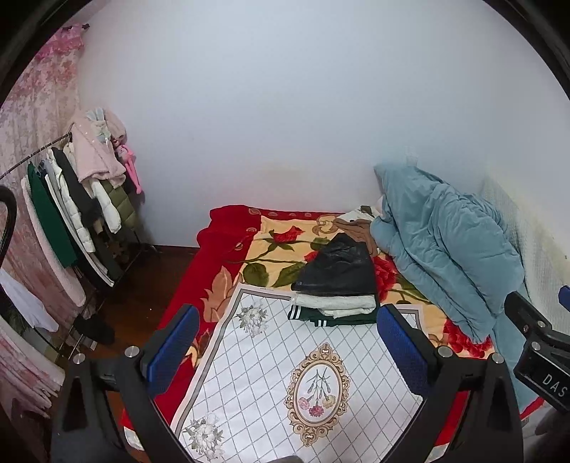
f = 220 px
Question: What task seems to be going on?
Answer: Clothes are being folded and stacked on a bed.

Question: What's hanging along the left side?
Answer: Clothes on a rack

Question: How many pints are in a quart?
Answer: Two

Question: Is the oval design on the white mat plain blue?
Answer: No, it's flowers in a brown-gold frame

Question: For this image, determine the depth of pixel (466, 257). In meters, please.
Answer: approximately 0.640 metres

